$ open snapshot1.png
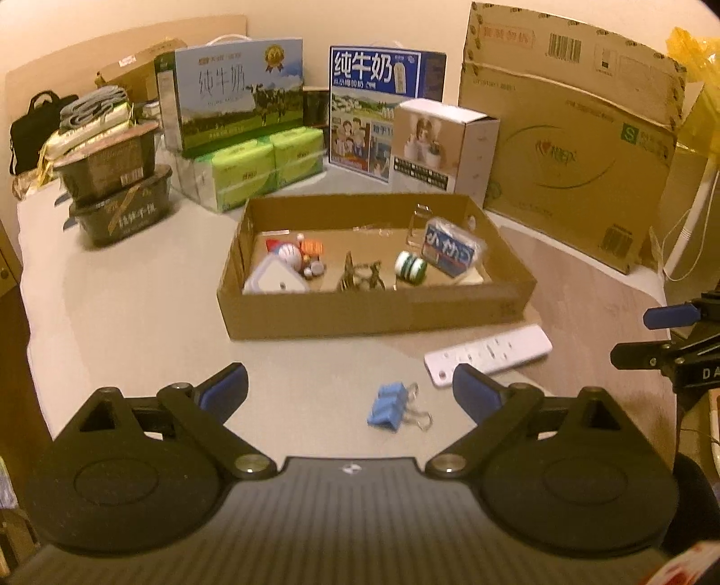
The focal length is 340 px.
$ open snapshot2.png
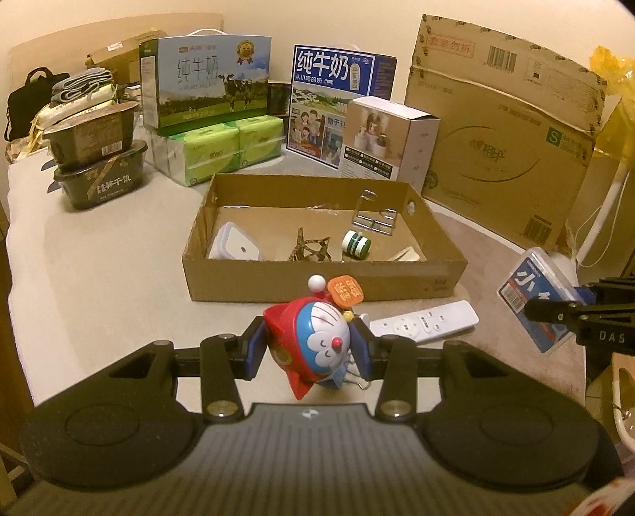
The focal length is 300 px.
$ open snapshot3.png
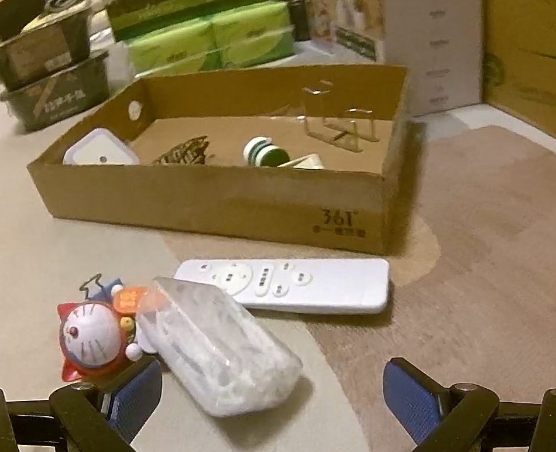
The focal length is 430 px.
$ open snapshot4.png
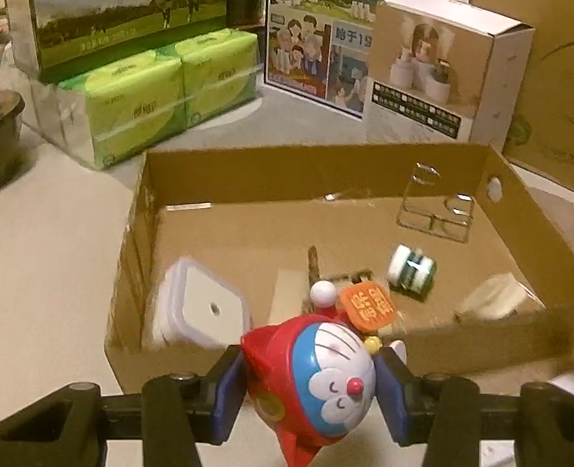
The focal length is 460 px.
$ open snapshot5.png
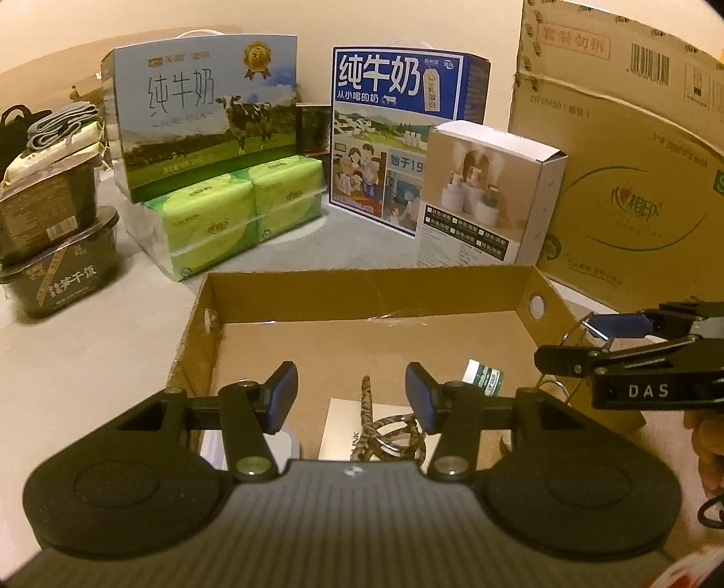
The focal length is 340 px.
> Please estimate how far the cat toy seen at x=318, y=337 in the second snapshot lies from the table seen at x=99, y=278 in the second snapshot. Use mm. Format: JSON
{"result_mm": 351}
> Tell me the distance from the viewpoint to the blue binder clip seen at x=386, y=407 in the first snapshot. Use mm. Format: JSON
{"result_mm": 273}
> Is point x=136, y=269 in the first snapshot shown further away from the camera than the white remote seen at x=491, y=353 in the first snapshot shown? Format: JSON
{"result": true}
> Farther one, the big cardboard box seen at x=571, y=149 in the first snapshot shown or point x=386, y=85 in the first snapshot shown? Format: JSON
{"result": "point x=386, y=85 in the first snapshot shown"}
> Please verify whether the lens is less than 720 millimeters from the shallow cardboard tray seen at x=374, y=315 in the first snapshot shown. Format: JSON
{"result": true}
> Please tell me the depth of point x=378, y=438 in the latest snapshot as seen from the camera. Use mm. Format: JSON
{"result_mm": 202}
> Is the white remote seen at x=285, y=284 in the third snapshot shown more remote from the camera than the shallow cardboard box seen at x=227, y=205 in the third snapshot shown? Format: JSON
{"result": false}
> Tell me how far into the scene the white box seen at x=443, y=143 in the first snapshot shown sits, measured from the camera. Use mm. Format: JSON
{"result_mm": 457}
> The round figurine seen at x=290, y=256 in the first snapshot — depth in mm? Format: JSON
{"result_mm": 390}
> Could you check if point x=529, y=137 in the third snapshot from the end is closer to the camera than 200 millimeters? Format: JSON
{"result": false}
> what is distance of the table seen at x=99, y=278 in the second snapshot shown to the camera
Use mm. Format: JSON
{"result_mm": 328}
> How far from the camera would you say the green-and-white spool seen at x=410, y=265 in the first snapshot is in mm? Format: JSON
{"result_mm": 405}
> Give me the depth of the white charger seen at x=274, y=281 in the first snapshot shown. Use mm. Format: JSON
{"result_mm": 340}
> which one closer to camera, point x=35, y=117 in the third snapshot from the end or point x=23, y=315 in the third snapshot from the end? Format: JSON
{"result": "point x=23, y=315 in the third snapshot from the end"}
